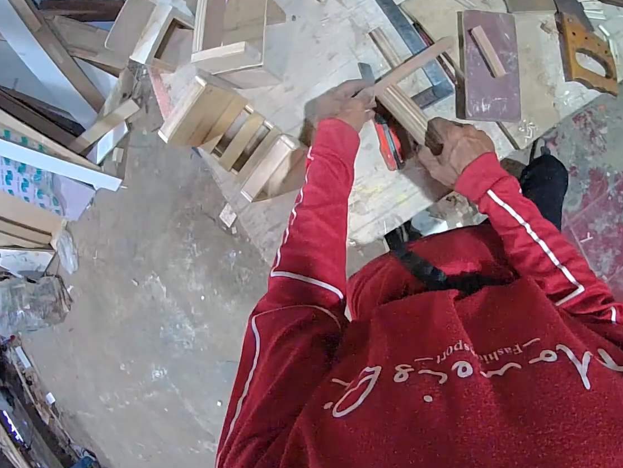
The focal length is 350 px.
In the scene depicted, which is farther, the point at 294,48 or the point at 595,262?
the point at 595,262

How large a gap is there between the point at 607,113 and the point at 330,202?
1.215m

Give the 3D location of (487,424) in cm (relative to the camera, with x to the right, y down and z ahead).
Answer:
(9.7, 11.3, 15.9)

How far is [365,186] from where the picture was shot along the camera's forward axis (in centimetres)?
57.4

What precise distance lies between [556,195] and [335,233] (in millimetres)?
535

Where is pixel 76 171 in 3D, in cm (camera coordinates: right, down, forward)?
(-141.0, -34.5, 165.9)

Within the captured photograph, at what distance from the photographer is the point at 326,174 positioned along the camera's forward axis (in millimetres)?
420

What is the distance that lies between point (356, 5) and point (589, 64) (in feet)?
1.475

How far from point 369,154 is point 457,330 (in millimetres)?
369

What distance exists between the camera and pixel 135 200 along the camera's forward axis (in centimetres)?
167.2

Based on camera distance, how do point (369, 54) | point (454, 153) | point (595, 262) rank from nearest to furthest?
point (454, 153) < point (369, 54) < point (595, 262)

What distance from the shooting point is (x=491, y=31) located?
1.409ft

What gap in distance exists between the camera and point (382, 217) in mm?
574

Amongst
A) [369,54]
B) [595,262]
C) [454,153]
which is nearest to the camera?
[454,153]

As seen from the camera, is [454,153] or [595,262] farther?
[595,262]

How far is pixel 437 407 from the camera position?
187mm

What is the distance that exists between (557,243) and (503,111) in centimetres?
24.8

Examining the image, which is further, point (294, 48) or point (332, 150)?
point (294, 48)

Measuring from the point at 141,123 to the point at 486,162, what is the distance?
5.626 feet

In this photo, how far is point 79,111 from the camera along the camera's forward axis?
1.608m

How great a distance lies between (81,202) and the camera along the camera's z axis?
1759mm

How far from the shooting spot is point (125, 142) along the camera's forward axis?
1626mm

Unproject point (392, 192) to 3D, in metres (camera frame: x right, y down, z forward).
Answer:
(0.134, -0.070, 0.564)
